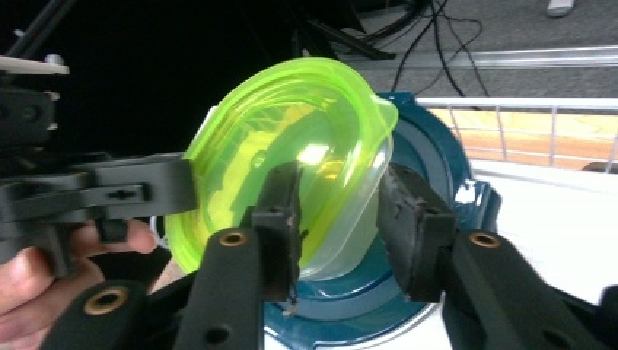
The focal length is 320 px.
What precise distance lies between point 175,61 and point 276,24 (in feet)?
1.850

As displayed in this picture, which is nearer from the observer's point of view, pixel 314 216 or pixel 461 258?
pixel 461 258

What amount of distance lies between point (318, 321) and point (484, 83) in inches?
54.06

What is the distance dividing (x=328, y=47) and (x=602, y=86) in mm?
1110

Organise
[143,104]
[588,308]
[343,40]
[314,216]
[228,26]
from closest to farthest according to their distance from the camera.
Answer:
[588,308]
[314,216]
[143,104]
[228,26]
[343,40]

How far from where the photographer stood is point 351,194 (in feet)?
0.330

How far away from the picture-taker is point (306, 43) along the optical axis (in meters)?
1.584

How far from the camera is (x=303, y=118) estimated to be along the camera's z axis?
5.78 inches

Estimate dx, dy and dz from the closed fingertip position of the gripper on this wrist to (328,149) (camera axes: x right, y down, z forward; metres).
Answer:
(-0.001, -0.016, 0.012)

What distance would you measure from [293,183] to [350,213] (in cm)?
2.5

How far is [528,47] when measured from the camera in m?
1.212

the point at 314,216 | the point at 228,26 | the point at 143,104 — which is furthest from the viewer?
the point at 228,26

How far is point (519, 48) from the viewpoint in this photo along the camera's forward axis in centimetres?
123.0

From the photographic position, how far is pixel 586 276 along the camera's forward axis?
29.8cm

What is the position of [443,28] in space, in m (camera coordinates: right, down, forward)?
(0.634, -0.685, 1.476)

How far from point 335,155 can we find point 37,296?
16.7 cm

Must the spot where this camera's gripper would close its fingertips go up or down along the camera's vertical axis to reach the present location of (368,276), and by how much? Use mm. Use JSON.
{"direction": "down", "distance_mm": 43}

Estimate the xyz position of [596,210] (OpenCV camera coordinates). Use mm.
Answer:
(296, 37, 323)

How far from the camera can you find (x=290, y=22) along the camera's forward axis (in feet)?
4.920

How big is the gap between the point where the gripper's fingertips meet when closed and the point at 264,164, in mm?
52

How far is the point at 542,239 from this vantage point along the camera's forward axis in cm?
33.1

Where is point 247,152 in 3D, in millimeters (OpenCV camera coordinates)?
(-31, -11, 160)

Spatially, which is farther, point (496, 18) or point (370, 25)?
point (370, 25)

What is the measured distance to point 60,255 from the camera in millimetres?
148

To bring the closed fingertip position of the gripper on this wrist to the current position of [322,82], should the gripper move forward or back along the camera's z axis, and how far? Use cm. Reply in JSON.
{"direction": "forward", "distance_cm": 2.4}

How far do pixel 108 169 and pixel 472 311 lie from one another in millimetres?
143
